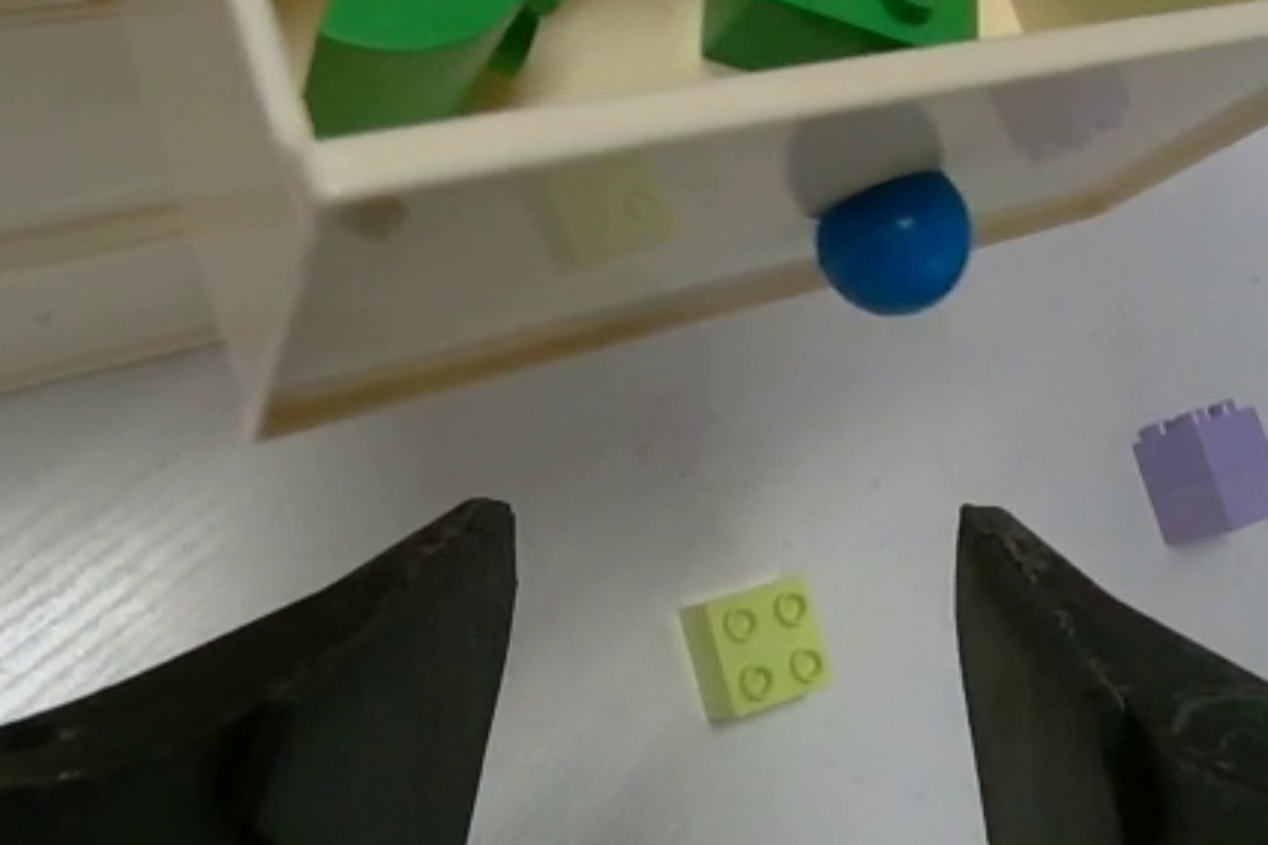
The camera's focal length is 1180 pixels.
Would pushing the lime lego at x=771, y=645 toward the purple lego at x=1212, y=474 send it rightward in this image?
yes
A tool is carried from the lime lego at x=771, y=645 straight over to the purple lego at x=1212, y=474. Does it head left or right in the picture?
right
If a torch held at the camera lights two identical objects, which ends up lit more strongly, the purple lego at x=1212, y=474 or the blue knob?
the blue knob
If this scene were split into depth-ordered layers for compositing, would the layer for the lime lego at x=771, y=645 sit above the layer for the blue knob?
no
